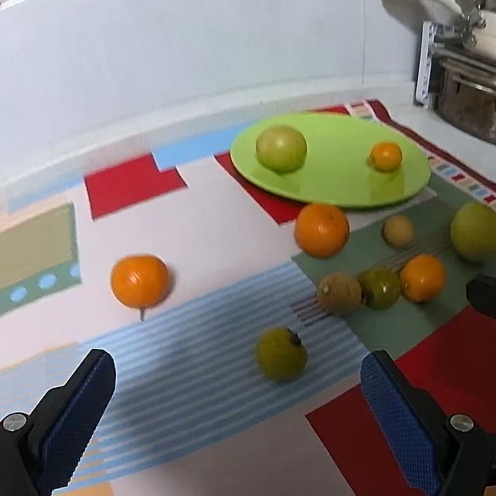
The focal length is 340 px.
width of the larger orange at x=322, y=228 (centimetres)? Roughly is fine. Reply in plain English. For the larger orange at x=322, y=228, the width is 4 cm.
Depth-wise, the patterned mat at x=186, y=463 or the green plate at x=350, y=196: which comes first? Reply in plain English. Of the patterned mat at x=186, y=463 and the green plate at x=350, y=196, the lower depth value goes to the patterned mat.
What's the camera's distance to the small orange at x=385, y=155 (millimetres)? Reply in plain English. The z-distance from the camera to the small orange at x=385, y=155 is 313 mm.
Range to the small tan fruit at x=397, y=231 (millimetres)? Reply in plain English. Relative to the camera, the small tan fruit at x=397, y=231 sits at a depth of 241 mm.
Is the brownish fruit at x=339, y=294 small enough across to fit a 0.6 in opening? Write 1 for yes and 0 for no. 0
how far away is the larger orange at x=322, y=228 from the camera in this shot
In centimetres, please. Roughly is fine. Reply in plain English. Looking through the camera, the larger orange at x=322, y=228 is about 23 cm away.
